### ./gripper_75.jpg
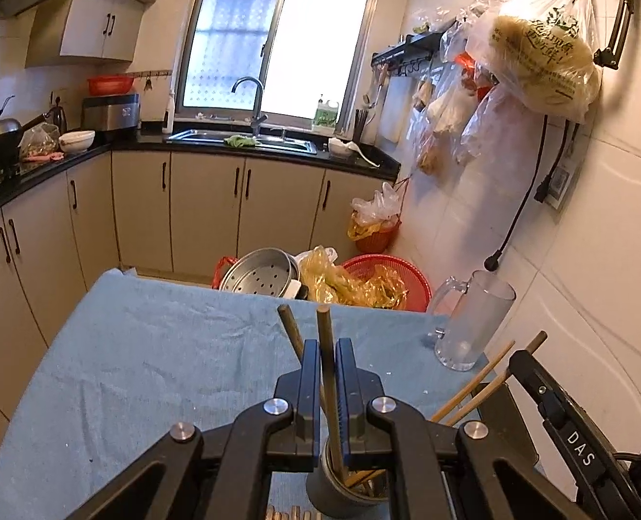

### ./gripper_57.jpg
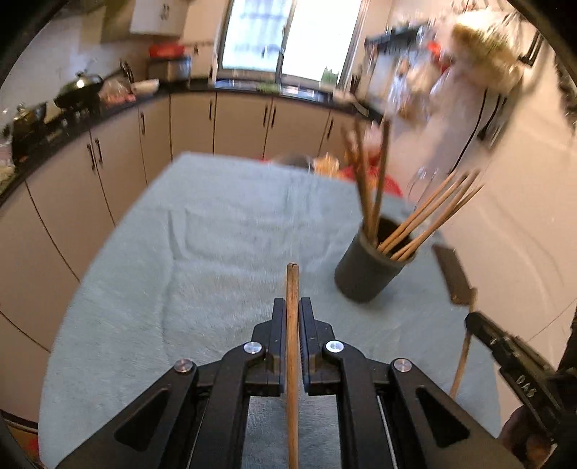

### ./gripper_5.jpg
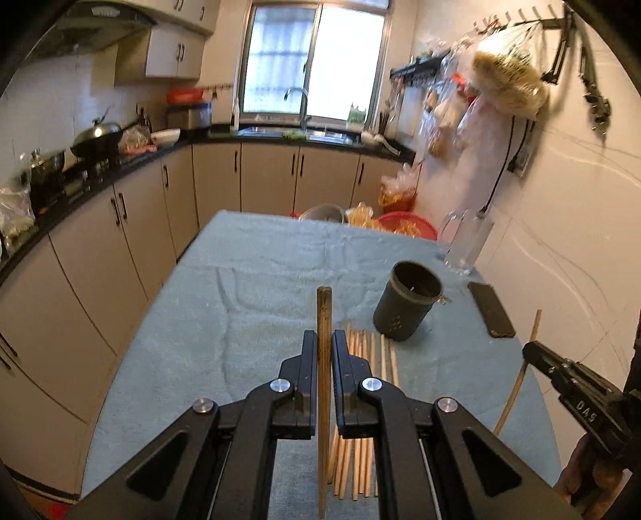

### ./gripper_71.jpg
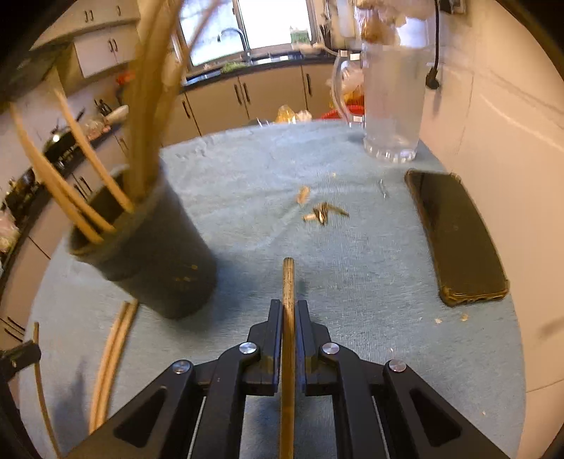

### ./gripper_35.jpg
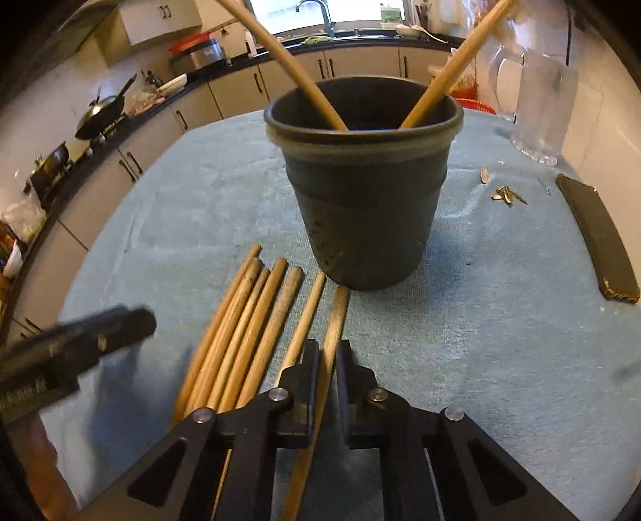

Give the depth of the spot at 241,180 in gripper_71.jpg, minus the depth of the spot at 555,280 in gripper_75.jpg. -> -0.190 m.
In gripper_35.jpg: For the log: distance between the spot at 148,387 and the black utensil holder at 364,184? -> Approximately 0.184 m.
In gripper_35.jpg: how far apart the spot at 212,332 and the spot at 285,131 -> Approximately 0.123 m.
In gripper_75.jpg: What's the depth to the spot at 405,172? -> Approximately 1.264 m.
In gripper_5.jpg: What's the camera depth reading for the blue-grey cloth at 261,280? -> Approximately 0.425 m.
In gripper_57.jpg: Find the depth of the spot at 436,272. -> Approximately 0.384 m.
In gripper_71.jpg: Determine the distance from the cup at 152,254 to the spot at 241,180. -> Approximately 0.174 m.
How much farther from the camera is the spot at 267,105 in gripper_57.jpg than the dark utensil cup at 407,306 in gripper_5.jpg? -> 0.859 m.
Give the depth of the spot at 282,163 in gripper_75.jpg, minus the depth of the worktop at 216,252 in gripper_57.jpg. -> 0.989 m.
